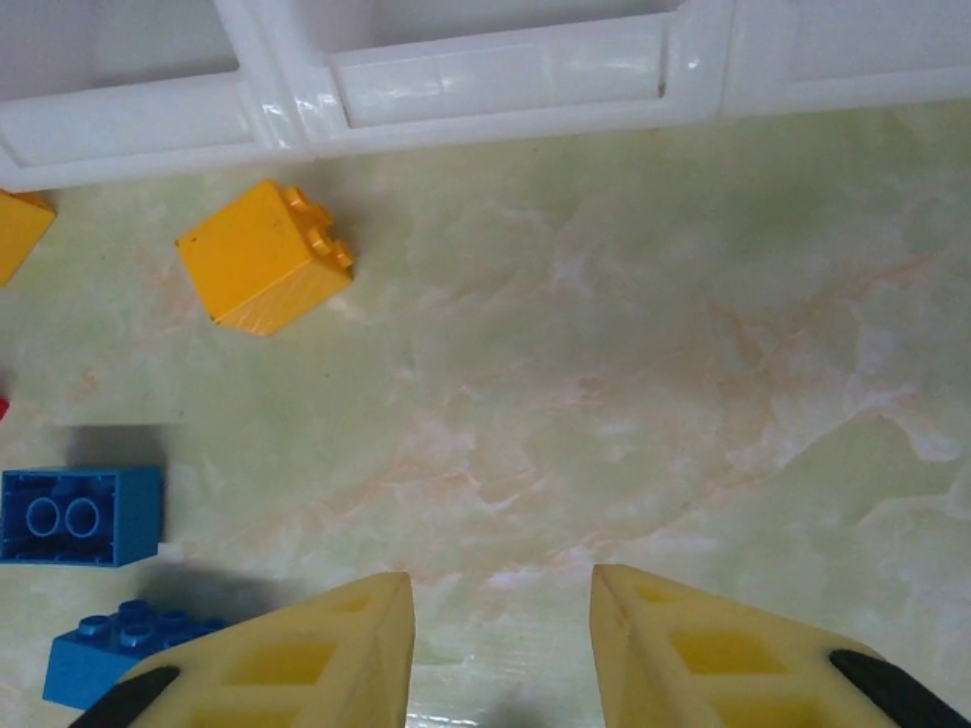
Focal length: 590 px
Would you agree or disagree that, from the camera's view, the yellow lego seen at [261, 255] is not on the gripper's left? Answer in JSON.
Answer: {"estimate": "disagree"}
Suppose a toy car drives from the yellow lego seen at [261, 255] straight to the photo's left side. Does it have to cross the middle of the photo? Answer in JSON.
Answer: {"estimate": "no"}
